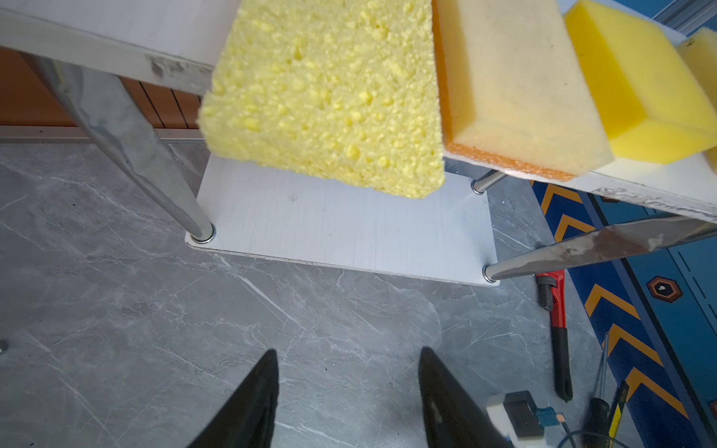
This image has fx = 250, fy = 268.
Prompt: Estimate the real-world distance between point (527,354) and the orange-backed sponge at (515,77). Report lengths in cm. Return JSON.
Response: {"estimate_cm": 53.3}

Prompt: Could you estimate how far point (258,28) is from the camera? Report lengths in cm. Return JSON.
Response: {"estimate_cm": 8.4}

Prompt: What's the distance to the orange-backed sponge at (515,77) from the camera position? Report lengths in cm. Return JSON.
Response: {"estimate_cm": 10.9}

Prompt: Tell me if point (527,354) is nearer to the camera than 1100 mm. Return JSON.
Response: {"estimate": true}

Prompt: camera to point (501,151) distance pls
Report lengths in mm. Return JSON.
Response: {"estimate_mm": 109}

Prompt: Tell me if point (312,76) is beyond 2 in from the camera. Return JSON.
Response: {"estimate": true}

